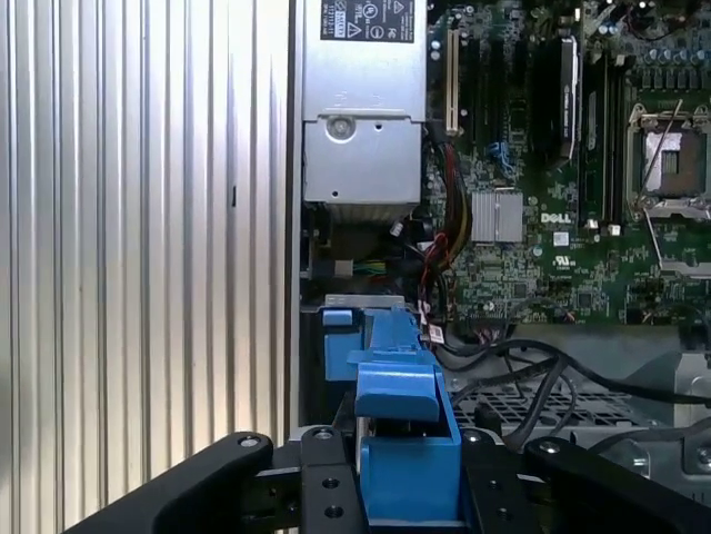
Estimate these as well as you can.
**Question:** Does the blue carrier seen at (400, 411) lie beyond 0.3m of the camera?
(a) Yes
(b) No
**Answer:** b

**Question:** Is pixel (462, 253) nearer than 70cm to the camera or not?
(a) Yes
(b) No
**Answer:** a

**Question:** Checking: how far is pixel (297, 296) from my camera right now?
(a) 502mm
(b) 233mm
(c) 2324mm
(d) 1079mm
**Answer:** b

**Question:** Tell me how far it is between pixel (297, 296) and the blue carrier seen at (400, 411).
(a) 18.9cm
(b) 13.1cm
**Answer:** b

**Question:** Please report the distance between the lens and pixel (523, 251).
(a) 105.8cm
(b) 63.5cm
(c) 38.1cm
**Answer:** c

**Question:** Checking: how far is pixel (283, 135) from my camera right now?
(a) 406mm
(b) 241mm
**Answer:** a

